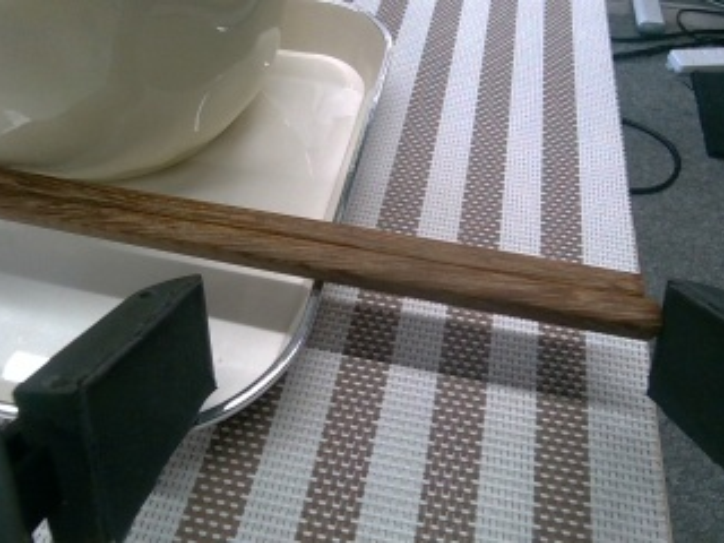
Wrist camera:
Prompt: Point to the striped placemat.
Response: (473,431)

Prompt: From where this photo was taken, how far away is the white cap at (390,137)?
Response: I don't see a white cap.

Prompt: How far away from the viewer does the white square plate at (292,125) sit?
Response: Approximately 15.6 cm.

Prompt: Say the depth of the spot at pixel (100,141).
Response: Approximately 11.4 cm.

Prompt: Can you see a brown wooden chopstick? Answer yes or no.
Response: Yes.

